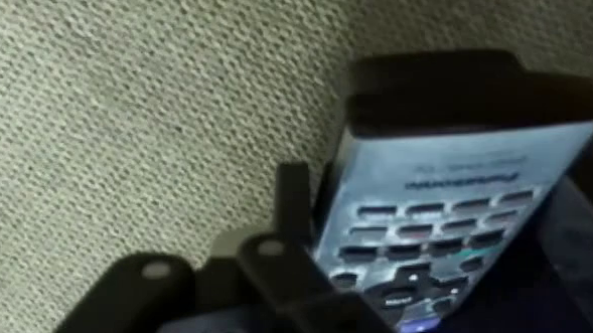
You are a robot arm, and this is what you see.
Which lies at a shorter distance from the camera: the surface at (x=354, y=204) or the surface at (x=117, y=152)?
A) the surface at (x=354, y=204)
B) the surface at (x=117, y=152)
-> A
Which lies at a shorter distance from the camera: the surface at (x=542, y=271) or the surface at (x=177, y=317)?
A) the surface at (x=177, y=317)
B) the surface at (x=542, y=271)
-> A
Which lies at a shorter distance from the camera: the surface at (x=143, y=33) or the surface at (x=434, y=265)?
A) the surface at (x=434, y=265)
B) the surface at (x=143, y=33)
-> A
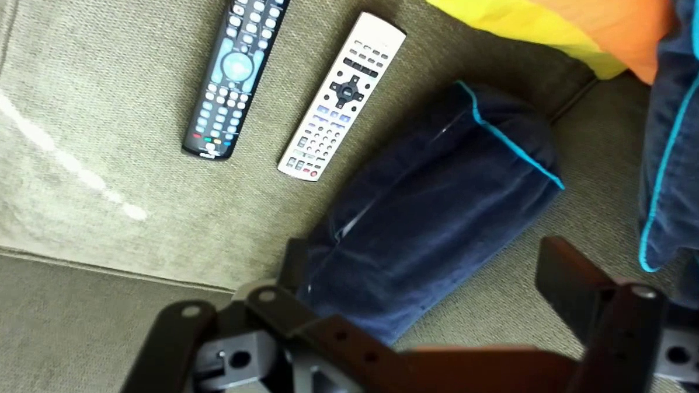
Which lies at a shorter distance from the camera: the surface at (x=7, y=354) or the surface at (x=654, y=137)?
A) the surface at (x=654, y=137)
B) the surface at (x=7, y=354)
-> A
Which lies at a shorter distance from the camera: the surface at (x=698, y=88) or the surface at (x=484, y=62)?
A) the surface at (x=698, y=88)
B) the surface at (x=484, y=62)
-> A
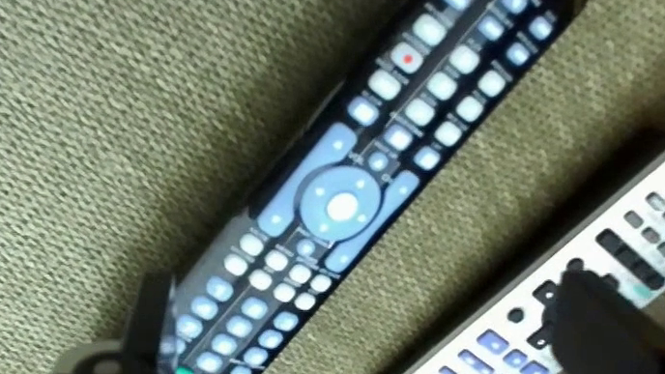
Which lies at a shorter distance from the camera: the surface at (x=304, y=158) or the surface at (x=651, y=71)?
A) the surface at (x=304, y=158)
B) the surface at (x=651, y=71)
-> A
